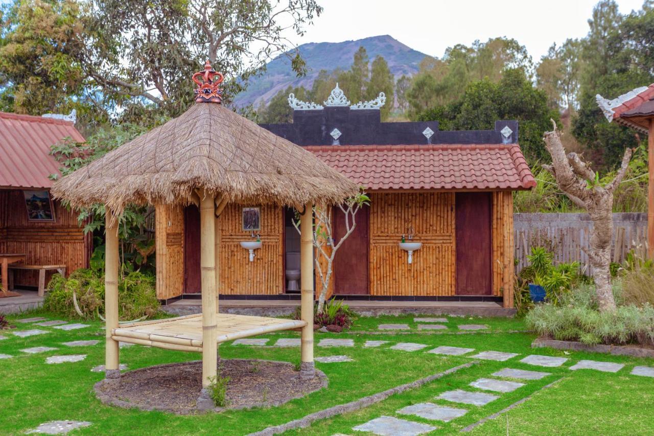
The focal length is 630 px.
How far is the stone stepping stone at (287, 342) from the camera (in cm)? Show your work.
Endpoints: (275, 343), (301, 342)
True size ~ 37.0 cm
Size in pixels = sqrt((301 - 275)**2 + (343 - 342)**2) = 26 px
Distance = focal length * true size / size in pixels = 630 * 37.0 / 26 = 896.5 cm
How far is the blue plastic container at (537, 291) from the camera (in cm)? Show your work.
Endpoints: (535, 284), (535, 303)
True size ~ 32.8 cm
Size in pixels = 303 - 284 = 19 px
Distance = focal length * true size / size in pixels = 630 * 32.8 / 19 = 1087.6 cm
